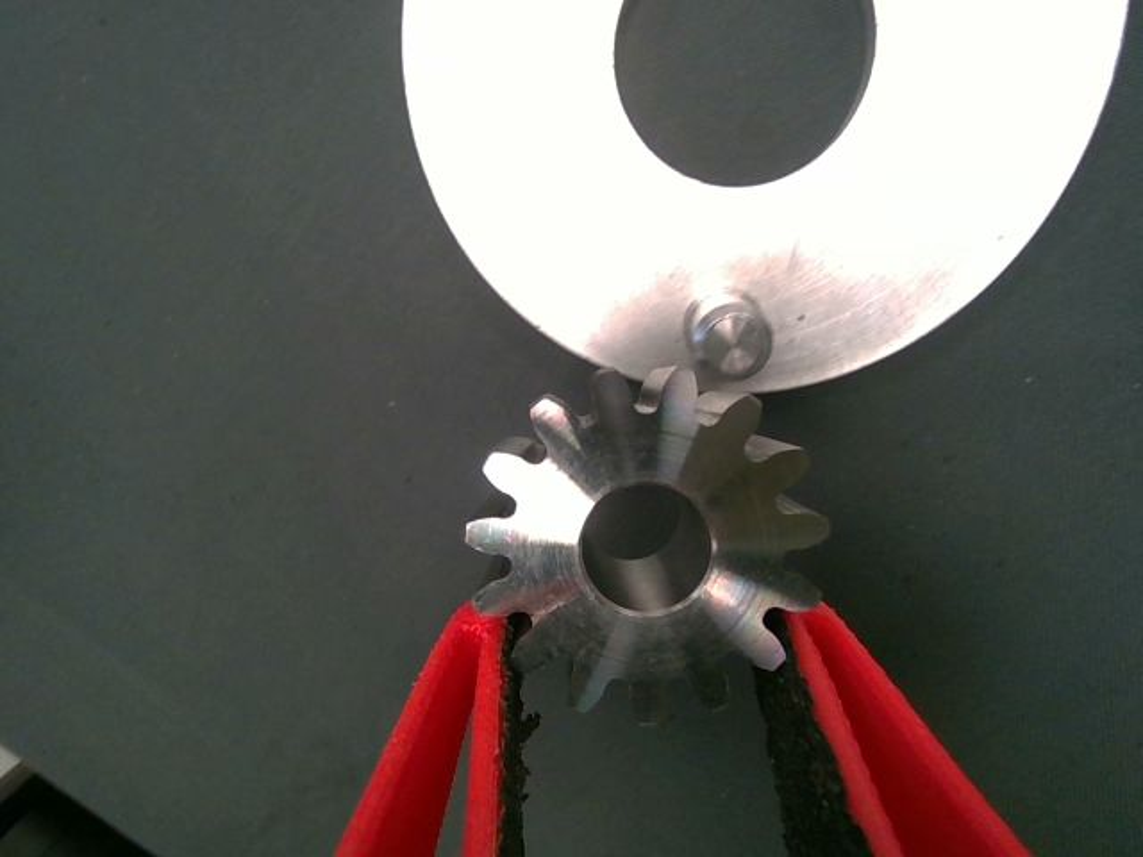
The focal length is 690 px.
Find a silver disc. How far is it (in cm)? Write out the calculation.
Location: (863, 249)
Edge pixels: (434, 195), (1058, 195)
Span in the image = 1058 - 434 = 624 px
Real span ≈ 12.5 cm
Distance = focal length · real span / span in the image = 690 · 12.5 / 624 = 13.8 cm
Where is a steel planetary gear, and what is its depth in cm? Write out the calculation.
Location: (640, 566)
Edge pixels: (545, 396), (727, 652)
Span in the image = √((727 - 545)² + (652 - 396)²) = 314 px
Real span ≈ 3.7 cm
Distance = focal length · real span / span in the image = 690 · 3.7 / 314 = 8.1 cm
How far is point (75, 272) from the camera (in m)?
0.169
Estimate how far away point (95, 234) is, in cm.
16.6
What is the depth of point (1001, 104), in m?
0.129
